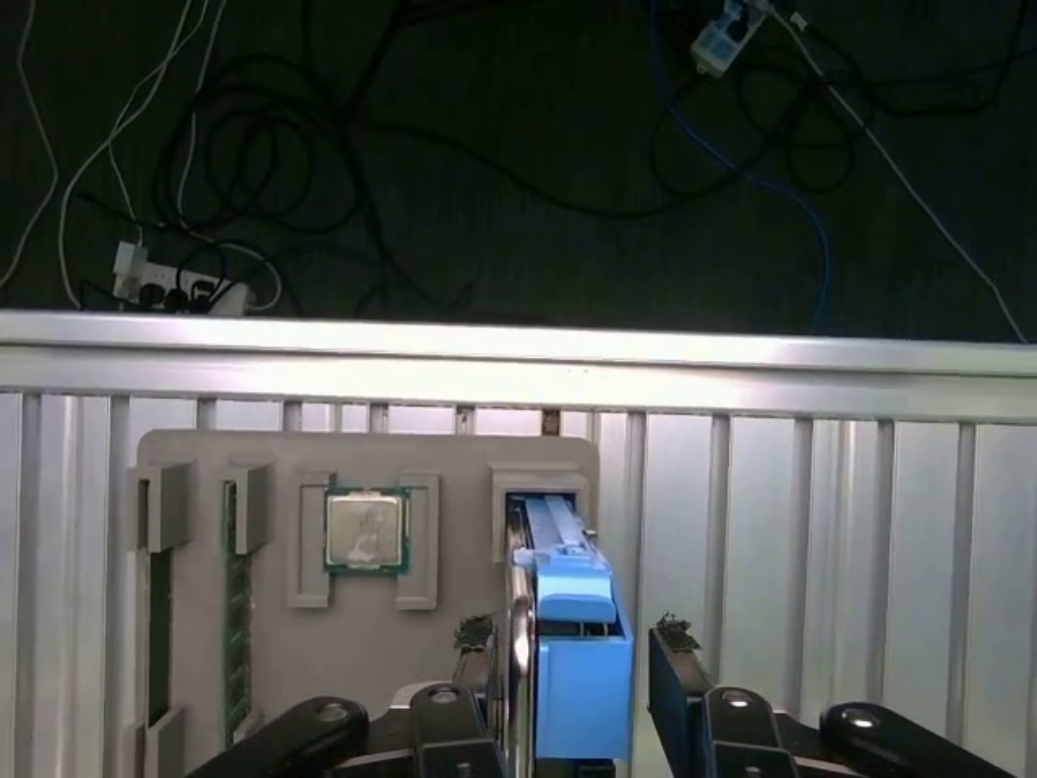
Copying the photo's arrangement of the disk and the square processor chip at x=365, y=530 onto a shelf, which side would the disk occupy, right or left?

right

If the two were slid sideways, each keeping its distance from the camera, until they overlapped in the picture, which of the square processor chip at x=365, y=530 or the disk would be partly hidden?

the square processor chip

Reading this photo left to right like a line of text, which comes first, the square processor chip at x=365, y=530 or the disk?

the square processor chip

